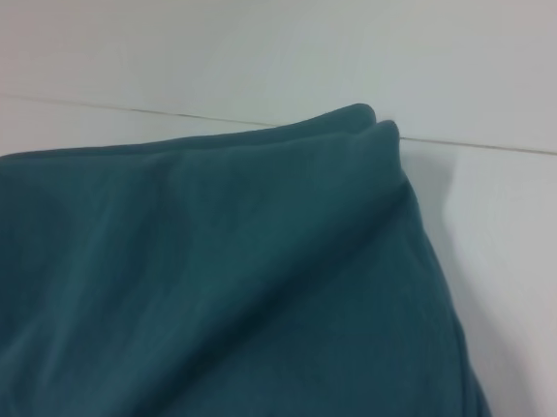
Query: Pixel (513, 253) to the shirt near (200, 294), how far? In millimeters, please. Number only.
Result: 141
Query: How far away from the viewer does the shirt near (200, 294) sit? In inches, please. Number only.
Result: 10
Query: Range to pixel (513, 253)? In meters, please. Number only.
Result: 0.26
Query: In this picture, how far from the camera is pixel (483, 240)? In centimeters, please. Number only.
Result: 27
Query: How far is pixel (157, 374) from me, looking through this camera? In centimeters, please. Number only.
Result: 24
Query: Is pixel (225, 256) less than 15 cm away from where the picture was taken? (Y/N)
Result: N
